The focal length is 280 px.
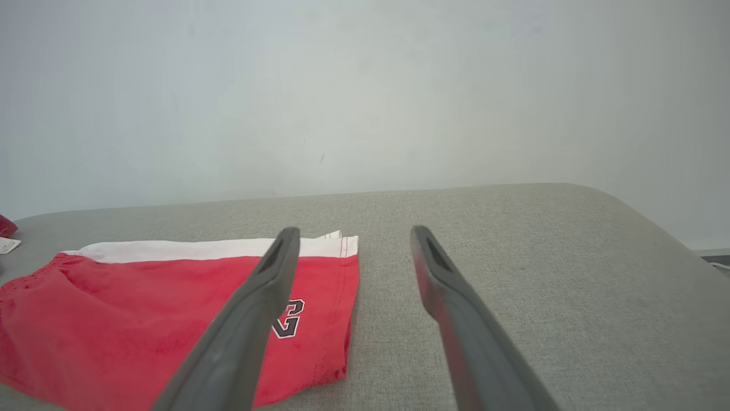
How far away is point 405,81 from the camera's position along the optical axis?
45.8 cm

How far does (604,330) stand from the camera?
19.5cm

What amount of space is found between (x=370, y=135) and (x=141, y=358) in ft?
1.41

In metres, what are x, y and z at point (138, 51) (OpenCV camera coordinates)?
(-0.379, -0.258, 0.454)

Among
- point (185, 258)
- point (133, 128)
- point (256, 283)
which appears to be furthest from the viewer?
point (133, 128)

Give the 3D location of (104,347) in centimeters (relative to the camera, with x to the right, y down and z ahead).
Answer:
(-16.7, 9.3, 17.2)

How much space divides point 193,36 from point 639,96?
0.74 metres

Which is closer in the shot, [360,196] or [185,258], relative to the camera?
[185,258]

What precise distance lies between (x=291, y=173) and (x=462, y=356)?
0.53 meters

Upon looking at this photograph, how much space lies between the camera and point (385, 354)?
0.631 feet

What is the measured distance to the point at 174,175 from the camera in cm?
56.8

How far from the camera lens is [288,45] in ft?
1.45

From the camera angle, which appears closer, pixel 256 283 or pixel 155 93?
pixel 256 283

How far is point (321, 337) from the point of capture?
18.2 cm

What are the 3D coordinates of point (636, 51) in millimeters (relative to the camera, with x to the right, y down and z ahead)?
(426, -240, 412)

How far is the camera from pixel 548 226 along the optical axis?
30.5cm

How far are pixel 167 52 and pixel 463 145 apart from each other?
532 millimetres

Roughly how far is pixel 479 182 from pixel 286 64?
406mm

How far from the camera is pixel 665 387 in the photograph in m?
0.16

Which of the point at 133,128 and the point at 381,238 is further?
the point at 133,128

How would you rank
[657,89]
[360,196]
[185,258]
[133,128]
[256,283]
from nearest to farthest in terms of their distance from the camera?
[256,283]
[185,258]
[360,196]
[657,89]
[133,128]

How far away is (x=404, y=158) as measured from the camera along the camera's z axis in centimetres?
52.5

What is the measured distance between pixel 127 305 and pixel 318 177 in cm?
38.3
